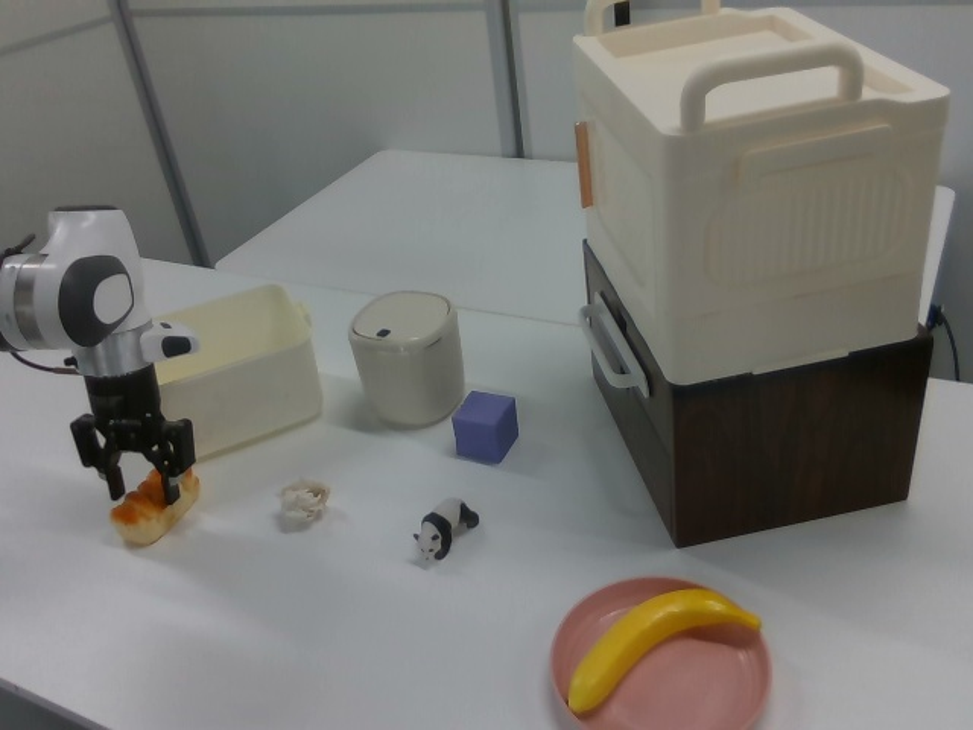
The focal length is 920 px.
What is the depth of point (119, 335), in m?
0.995
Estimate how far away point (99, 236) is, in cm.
94.9
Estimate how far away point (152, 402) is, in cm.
105.1
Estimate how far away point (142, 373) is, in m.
1.041
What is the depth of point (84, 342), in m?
0.913
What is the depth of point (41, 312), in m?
0.881
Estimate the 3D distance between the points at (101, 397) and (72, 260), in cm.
18.7
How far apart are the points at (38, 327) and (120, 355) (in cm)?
12.1
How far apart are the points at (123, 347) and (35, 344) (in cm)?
10.6
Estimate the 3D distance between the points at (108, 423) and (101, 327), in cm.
19.2
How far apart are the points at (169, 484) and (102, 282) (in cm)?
28.3
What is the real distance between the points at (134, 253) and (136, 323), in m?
0.076
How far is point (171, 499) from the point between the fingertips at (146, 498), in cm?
4.1
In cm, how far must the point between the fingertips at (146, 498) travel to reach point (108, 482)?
4.7
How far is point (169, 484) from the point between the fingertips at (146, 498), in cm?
4.8
